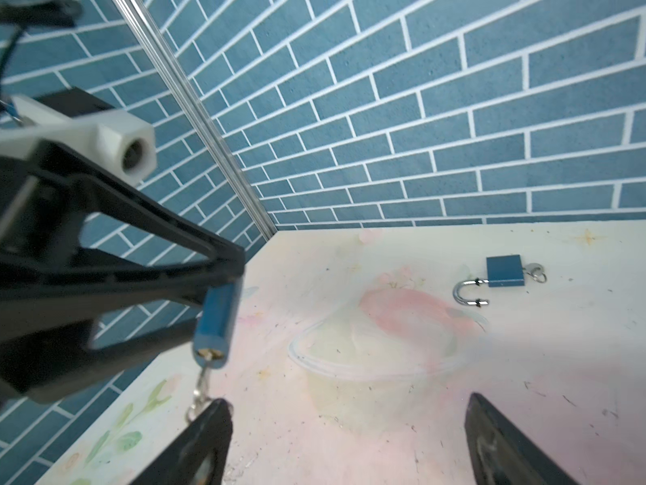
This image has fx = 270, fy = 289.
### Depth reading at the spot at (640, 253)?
approx. 27.9 cm

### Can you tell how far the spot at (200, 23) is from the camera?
approx. 52.9 cm

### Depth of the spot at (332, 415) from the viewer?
approx. 30.2 cm

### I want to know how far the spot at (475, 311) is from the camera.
approx. 31.9 cm

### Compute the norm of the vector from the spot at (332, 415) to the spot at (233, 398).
approx. 16.3 cm

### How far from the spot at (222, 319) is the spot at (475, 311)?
approx. 30.7 cm

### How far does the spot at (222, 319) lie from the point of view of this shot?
approx. 12.4 cm

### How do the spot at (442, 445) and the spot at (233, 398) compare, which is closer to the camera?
the spot at (442, 445)

